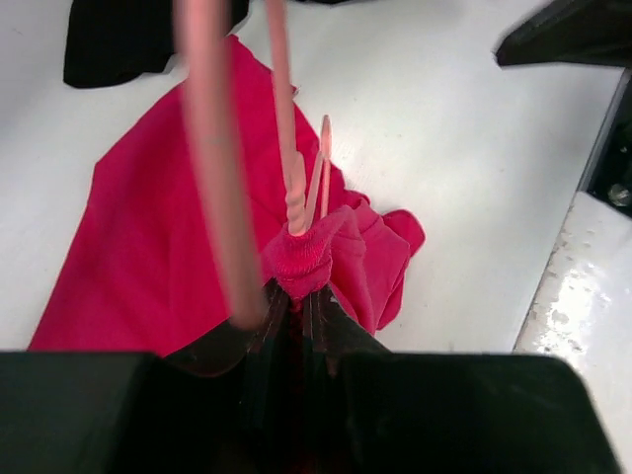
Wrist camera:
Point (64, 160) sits 0.400m from the camera.
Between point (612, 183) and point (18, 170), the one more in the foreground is point (18, 170).
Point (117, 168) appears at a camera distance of 0.388m.
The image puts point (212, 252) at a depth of 0.387m.
